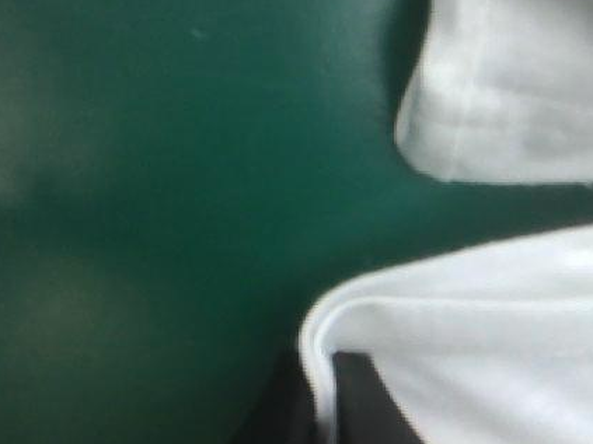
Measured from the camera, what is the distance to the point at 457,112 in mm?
99

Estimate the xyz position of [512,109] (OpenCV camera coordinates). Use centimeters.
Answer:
(3.1, -1.6, 10.0)

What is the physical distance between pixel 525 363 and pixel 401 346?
2.1 cm

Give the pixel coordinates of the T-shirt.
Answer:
(540, 383)

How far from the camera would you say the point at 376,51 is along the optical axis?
3.83 inches

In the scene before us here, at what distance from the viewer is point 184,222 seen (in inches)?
4.18

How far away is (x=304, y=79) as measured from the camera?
0.322ft

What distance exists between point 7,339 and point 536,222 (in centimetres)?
8.6

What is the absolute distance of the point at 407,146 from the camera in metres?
0.10

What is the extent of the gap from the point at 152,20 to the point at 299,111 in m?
0.02

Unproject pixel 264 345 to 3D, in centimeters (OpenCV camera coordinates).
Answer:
(-0.5, 2.1, 11.6)

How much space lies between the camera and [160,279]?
0.361 feet

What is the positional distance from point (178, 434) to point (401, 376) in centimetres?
4.0

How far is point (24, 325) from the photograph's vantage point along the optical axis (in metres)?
0.11

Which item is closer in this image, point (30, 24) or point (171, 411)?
point (30, 24)

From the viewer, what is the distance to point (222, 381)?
0.389ft
